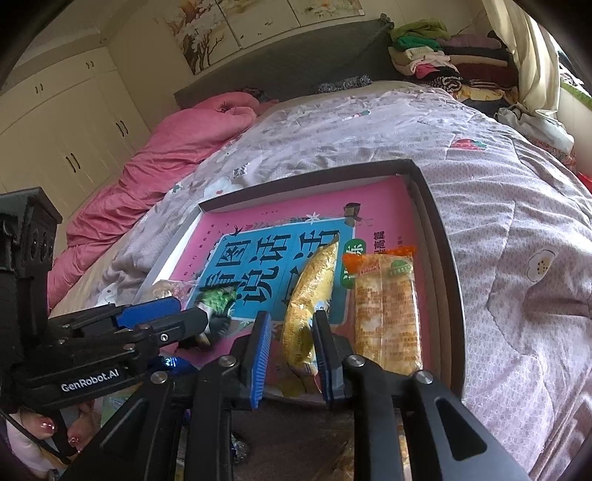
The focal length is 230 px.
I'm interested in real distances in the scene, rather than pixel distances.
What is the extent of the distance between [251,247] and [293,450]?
0.650 ft

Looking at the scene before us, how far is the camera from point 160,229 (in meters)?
0.40

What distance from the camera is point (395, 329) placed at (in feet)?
0.35

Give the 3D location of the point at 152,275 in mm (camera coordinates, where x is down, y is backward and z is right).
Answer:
(21, -245, -176)

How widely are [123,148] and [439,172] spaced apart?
290.1 centimetres

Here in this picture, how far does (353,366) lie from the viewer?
0.238 ft

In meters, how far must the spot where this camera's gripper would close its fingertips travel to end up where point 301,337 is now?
0.01

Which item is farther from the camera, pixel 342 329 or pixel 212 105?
pixel 212 105

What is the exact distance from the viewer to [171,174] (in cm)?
65.3

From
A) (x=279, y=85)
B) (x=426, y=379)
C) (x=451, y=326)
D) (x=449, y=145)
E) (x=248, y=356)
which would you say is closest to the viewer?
(x=426, y=379)

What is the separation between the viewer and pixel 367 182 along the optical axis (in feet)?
0.77

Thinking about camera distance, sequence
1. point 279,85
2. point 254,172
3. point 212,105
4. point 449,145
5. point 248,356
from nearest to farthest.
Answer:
point 248,356, point 449,145, point 254,172, point 212,105, point 279,85

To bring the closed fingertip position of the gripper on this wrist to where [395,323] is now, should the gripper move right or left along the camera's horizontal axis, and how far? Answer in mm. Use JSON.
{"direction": "right", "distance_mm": 54}

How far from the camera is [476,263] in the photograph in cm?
12.7

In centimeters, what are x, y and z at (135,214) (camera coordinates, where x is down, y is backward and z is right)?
(-14.6, -60.5, -51.8)

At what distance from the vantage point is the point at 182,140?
63.5 cm

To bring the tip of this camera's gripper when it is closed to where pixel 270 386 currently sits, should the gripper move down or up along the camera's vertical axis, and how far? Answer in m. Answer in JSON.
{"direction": "down", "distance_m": 0.045}

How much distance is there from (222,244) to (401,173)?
0.23 m

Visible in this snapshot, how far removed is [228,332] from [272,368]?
0.181 ft

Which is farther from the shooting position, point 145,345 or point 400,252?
point 400,252

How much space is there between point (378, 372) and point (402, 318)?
51 millimetres

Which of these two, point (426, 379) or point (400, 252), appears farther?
point (400, 252)

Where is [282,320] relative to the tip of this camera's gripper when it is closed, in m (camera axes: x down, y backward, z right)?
(0.011, -0.039, -0.010)

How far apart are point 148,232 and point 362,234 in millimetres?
423

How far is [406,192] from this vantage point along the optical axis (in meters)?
0.20

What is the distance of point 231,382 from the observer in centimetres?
6.9

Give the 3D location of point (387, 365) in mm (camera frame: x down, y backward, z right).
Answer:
(52, -96, 47)
